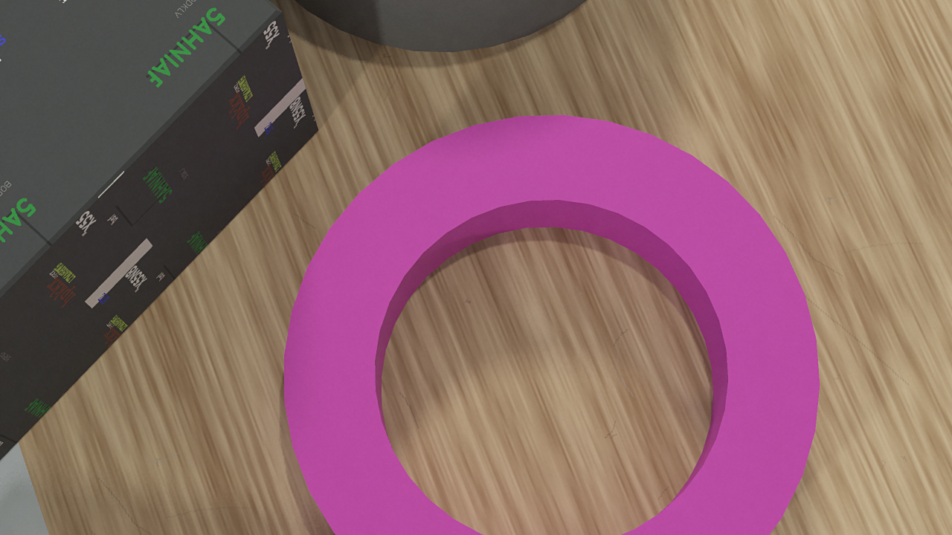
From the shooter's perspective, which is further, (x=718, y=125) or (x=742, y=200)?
(x=718, y=125)

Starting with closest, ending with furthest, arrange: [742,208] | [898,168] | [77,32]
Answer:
[77,32] → [742,208] → [898,168]

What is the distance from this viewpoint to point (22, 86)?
0.325 meters

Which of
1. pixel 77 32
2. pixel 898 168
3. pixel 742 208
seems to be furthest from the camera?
pixel 898 168

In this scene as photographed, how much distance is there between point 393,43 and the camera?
40.6 centimetres

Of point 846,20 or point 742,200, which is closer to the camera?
point 742,200

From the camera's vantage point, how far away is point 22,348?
345 mm

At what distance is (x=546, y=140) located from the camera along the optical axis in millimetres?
378

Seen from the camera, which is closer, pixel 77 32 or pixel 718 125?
pixel 77 32

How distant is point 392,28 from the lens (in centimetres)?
39.6

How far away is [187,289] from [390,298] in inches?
2.15

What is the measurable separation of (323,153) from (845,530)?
0.148 meters

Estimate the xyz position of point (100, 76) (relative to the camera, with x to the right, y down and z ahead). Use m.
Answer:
(-0.072, -0.036, 0.325)

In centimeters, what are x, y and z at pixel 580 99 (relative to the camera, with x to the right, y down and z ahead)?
(2.5, -4.0, 40.5)

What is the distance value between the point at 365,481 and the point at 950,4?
18.2cm

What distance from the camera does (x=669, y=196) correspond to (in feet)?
1.229

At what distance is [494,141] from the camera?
0.378 meters

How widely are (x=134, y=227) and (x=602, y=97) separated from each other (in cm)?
11.9

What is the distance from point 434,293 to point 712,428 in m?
0.071

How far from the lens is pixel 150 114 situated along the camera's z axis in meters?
0.324

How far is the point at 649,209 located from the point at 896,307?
0.066m

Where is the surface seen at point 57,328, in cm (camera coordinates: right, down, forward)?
(-8.7, 1.3, 35.4)

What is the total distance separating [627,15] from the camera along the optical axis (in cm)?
41.0
